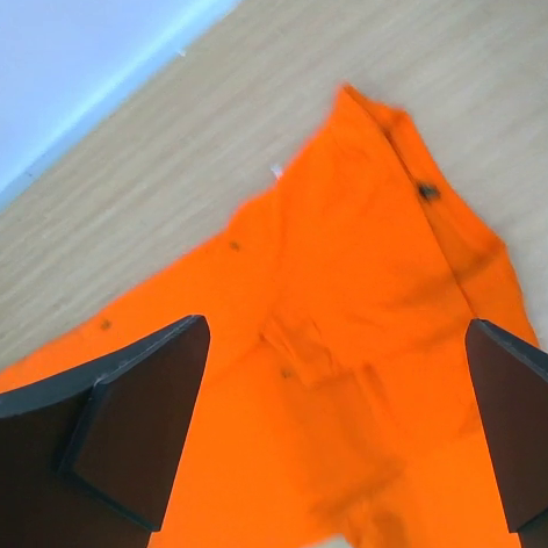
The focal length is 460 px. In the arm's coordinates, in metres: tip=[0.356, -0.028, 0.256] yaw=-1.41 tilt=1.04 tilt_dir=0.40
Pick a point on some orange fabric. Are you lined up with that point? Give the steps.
Orange fabric: at (338, 293)
Going straight down, the gripper lands at: (445, 326)
Error right in the image ≈ -0.090 m
Error up in the image ≈ 0.028 m
Image right, in the arm's axes = (cos(yaw), sin(yaw)) = (cos(-1.41), sin(-1.41)) = (0.160, -0.987)
Image up, in the arm's axes = (-sin(yaw), cos(yaw)) = (0.987, 0.160)
Move = error right * image right + error up * image up = -0.090 * (0.160, -0.987) + 0.028 * (0.987, 0.160) = (0.013, 0.093) m
Goal = tip + move = (0.356, -0.028) + (0.013, 0.093) = (0.369, 0.065) m
Length of the move = sqrt(0.013^2 + 0.093^2) = 0.094 m
Lined up (within 0.02 m)? 0.094 >= 0.02, so no
